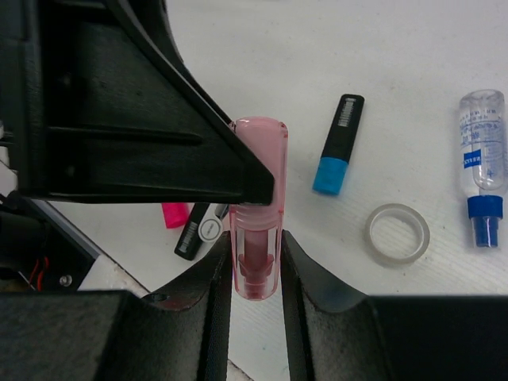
Hey, how wide's the blue-ended highlighter at pixel (337, 150) in centimeters? Leave out the unit.
2.6
Which object, the blue-capped bottle or the blue-ended highlighter at pixel (337, 150), has more distance to the camera?
blue-ended highlighter
